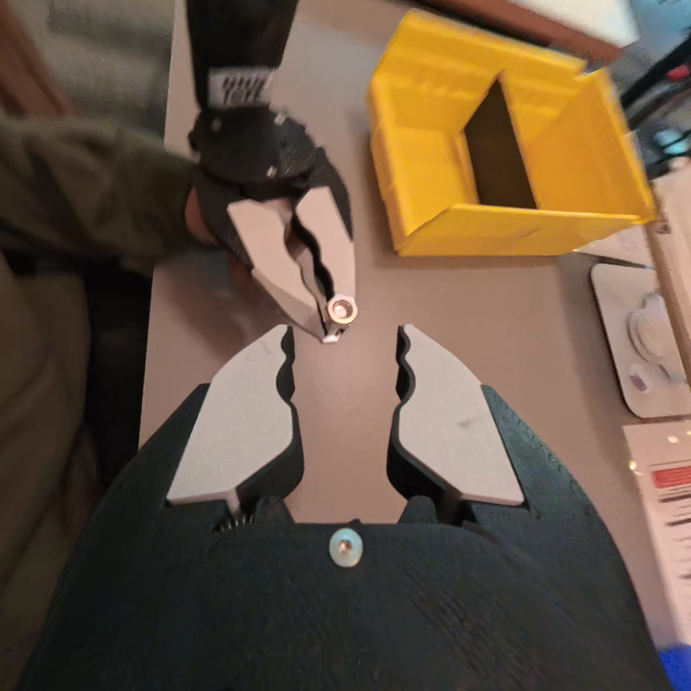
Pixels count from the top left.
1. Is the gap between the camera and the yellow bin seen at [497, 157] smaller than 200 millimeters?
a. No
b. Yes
a
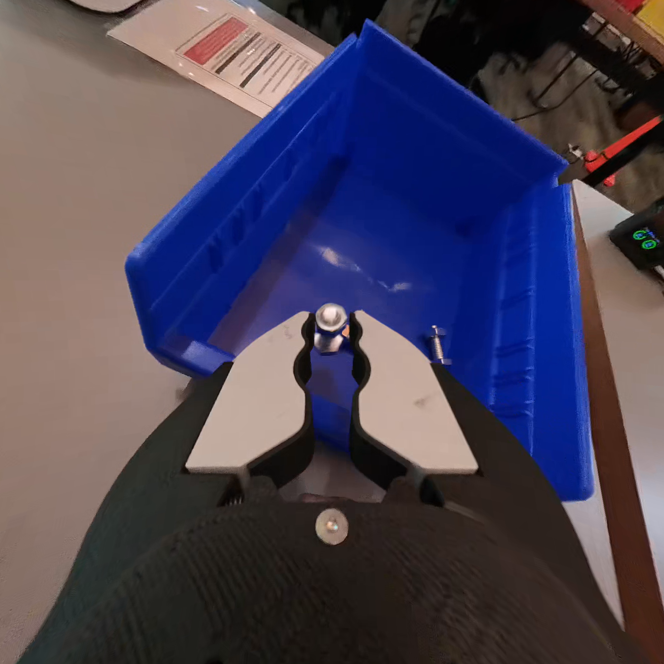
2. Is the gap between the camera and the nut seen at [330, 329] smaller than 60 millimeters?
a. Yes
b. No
b
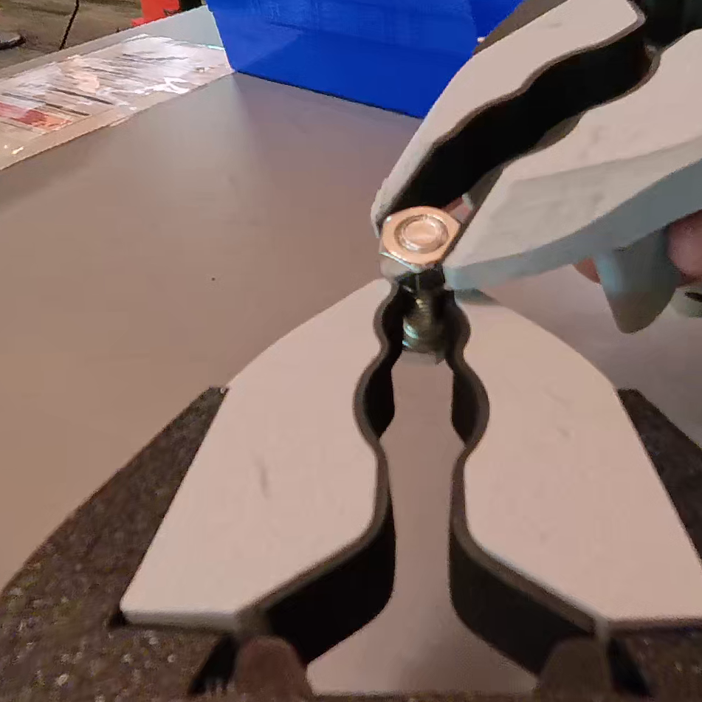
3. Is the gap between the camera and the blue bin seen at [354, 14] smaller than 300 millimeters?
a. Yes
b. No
b
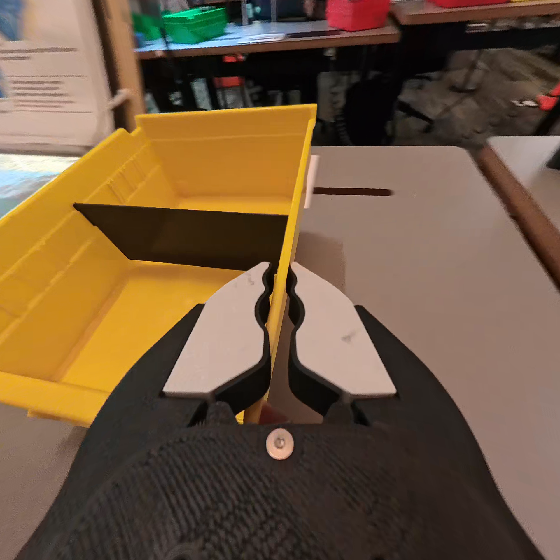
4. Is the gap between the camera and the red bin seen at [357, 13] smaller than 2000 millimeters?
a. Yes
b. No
a
